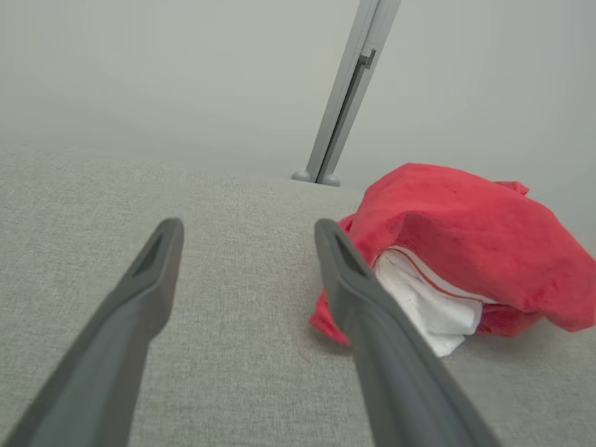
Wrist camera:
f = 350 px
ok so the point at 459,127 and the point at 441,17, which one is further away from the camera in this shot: The point at 459,127 sits farther back.
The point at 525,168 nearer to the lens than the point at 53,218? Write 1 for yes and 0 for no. 0
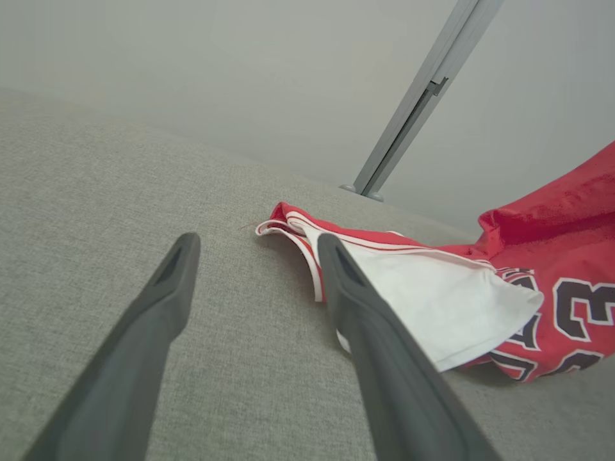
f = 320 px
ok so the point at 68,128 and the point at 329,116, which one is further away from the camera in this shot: The point at 329,116 sits farther back.
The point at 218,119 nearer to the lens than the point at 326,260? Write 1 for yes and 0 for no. 0
